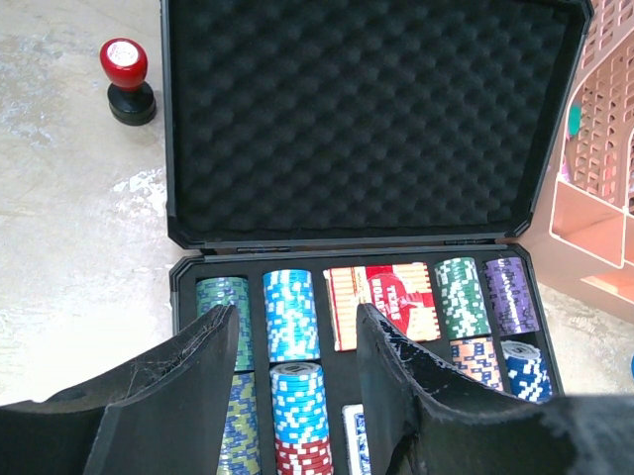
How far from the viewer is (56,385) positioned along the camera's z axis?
1.051 feet

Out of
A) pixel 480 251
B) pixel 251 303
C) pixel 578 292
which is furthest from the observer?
pixel 578 292

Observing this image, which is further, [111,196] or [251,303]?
[111,196]

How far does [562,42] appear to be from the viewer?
0.35 meters

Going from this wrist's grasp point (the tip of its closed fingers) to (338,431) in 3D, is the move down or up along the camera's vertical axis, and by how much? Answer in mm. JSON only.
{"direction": "down", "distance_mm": 118}

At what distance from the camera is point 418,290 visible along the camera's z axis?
0.36 m

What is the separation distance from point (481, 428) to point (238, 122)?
30.4cm

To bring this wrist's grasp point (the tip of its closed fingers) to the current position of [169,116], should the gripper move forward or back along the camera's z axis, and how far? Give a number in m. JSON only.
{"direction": "forward", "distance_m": 0.136}

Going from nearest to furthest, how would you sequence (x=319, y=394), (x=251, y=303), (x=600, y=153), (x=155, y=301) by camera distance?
(x=319, y=394)
(x=251, y=303)
(x=155, y=301)
(x=600, y=153)

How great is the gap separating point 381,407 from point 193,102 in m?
0.27

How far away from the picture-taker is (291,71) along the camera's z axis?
0.32 m

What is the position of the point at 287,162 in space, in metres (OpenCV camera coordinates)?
(-0.023, -0.059, 0.340)

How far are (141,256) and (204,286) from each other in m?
0.09

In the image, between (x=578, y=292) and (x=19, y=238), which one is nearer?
(x=19, y=238)

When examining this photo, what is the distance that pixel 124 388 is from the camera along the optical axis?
7.5cm

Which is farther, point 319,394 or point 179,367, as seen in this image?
point 319,394

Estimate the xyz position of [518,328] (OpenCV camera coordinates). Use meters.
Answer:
(0.176, 0.079, 0.368)

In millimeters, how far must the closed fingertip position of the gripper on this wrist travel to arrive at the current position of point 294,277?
180

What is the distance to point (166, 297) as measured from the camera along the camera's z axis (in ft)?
1.18

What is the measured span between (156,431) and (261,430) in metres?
0.25

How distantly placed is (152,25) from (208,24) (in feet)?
0.65

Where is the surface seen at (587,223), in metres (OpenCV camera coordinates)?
(0.284, -0.015, 0.443)

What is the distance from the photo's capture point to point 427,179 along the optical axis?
0.38 metres

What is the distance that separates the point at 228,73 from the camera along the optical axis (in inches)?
11.90

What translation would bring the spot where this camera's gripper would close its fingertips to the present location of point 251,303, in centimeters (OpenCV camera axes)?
(-4.4, 2.4, 18.0)

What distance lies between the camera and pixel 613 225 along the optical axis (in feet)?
1.37

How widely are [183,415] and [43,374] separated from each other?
0.996ft
